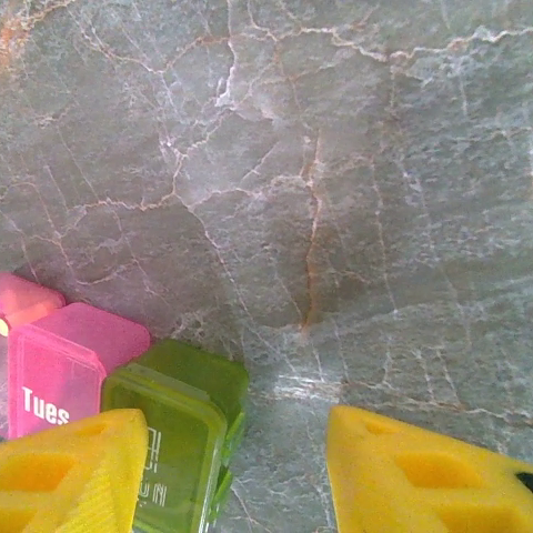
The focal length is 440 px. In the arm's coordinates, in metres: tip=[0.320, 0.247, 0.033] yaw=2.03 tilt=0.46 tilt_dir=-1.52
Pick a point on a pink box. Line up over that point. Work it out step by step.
Pink box: at (66, 352)
Going straight down, the gripper lands at: (236, 426)
Error right in the image ≈ -0.039 m
Error up in the image ≈ 0.013 m
Image right, in the arm's axes = (cos(yaw), sin(yaw)) = (cos(2.03), sin(2.03)) = (-0.443, 0.896)
Image up, in the arm's axes = (-sin(yaw), cos(yaw)) = (-0.896, -0.443)
Move = error right * image right + error up * image up = -0.039 * (-0.443, 0.896) + 0.013 * (-0.896, -0.443) = (0.006, -0.041) m
Target = tip + move = (0.320, 0.247) + (0.006, -0.041) = (0.326, 0.206) m
Distance to move = sqrt(0.006^2 + (-0.041)^2) = 0.041 m
Lined up already (within 0.02 m)? 0.041 >= 0.02, so no
